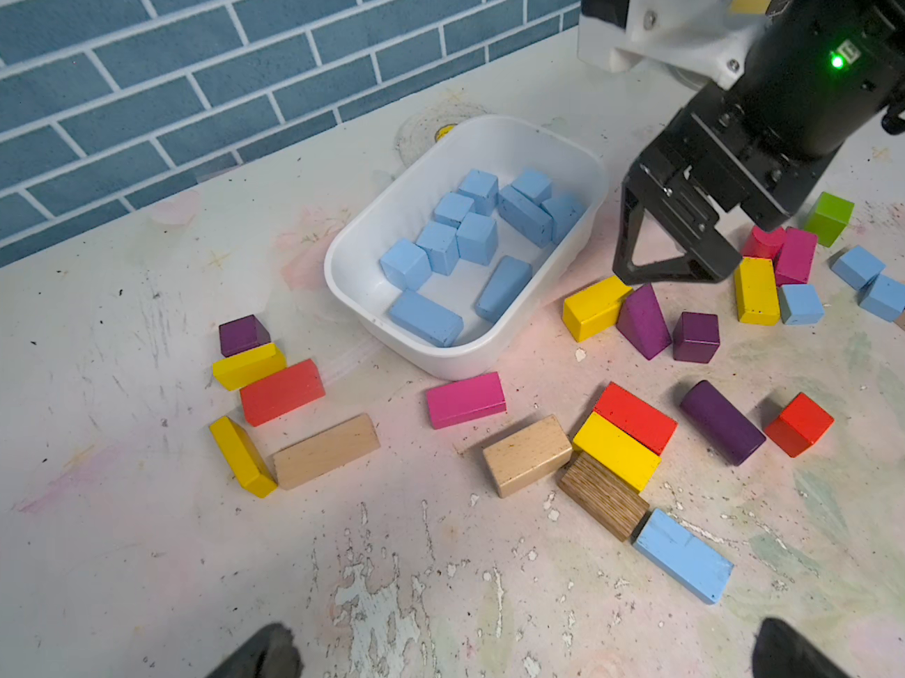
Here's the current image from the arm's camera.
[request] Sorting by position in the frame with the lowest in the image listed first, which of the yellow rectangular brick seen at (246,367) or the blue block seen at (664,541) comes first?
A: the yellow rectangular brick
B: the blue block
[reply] B
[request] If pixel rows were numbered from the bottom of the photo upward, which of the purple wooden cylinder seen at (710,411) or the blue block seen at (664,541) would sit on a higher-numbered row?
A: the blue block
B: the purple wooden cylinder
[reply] B
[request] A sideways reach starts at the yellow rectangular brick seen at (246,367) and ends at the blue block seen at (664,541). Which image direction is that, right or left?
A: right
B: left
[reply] A
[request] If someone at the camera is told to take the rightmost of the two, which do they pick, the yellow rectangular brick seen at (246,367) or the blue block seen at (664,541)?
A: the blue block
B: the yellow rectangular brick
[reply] A
